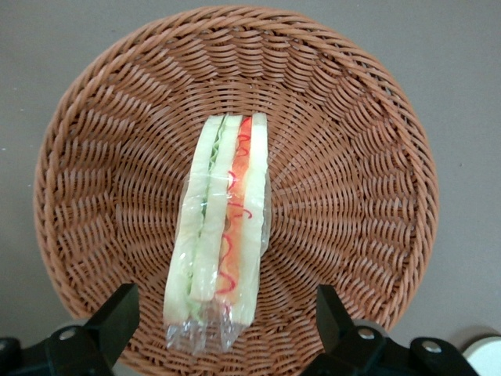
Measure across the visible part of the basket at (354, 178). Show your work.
Real size ≈ 28.7 cm
Edge pixels: (35, 190), (437, 190)
Size in pixels = 437 − 35 = 402 px
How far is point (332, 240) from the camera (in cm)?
26.5
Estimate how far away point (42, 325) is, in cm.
29.2
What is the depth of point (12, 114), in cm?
25.8
